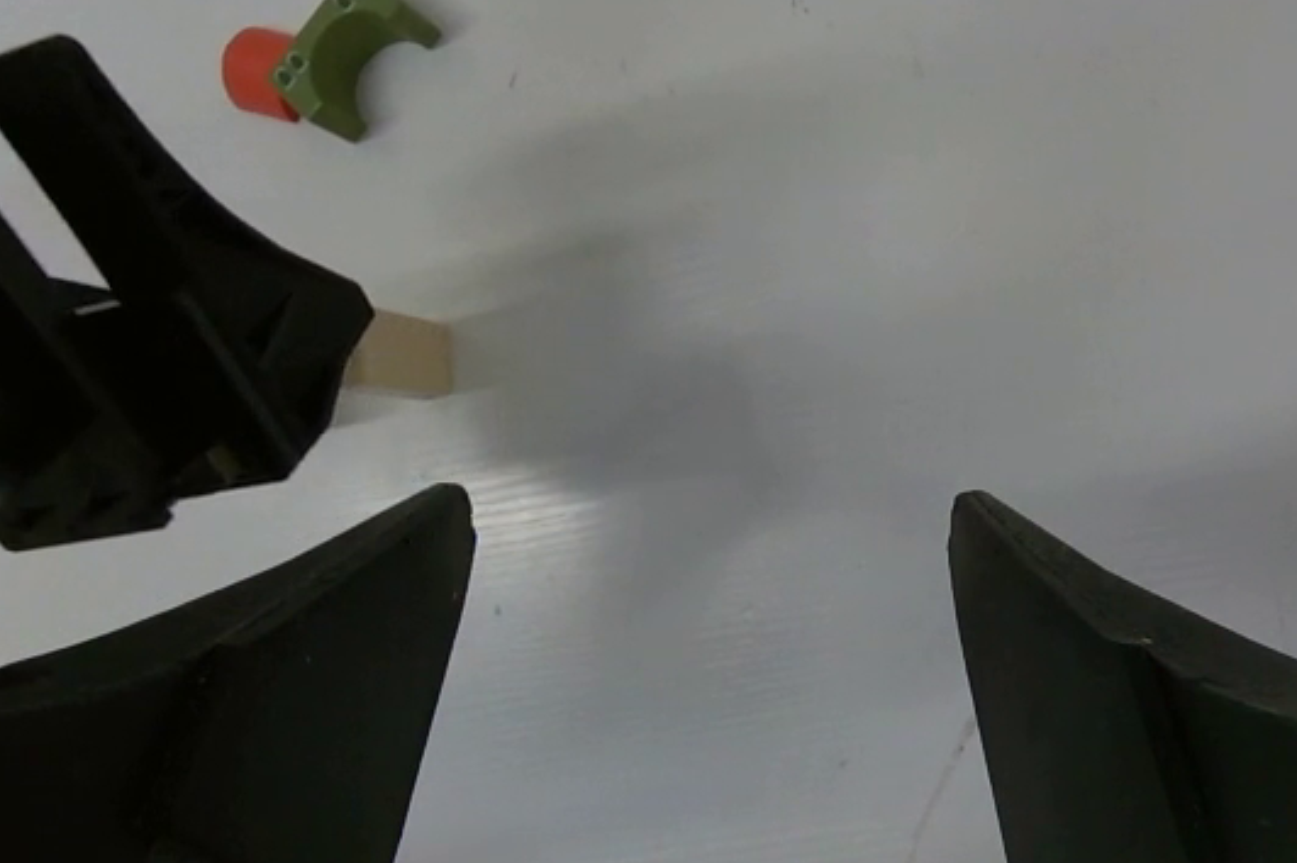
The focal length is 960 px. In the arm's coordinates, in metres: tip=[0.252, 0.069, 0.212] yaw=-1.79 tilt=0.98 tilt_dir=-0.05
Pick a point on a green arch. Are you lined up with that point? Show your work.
Green arch: pixel (352, 47)
Going straight down, the gripper lands at: (871, 492)
Error right in the picture: about -0.205 m
Error up in the picture: about 0.178 m
Picture right, in the arm's axes = (cos(yaw), sin(yaw)) = (cos(-1.79), sin(-1.79)) = (-0.217, -0.976)
Picture up, in the arm's axes = (-sin(yaw), cos(yaw)) = (0.976, -0.217)
Move = error right * picture right + error up * picture up = -0.205 * (-0.217, -0.976) + 0.178 * (0.976, -0.217) = (0.218, 0.161) m
New position = tip + move = (0.252, 0.069) + (0.218, 0.161) = (0.470, 0.230) m
Length of the move = sqrt(0.218^2 + 0.161^2) = 0.271 m
Lined up (within 0.02 m)? 0.271 >= 0.02, so no
